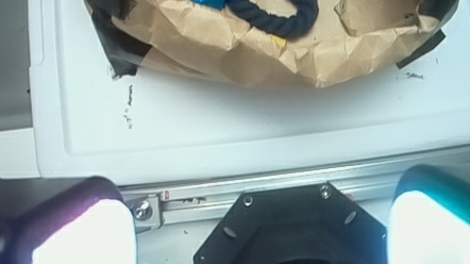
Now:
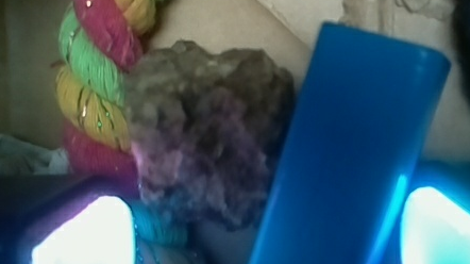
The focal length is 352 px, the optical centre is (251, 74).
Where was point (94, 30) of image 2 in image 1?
out of view
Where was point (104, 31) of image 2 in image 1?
out of view
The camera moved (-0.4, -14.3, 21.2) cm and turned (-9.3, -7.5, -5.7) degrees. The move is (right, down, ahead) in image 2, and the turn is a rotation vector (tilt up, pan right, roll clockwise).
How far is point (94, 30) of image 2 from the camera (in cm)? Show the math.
In image 1: out of view, so can't triangulate
Depth ≈ 6.8 cm
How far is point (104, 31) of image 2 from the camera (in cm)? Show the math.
In image 1: out of view, so can't triangulate
Depth ≈ 6.8 cm
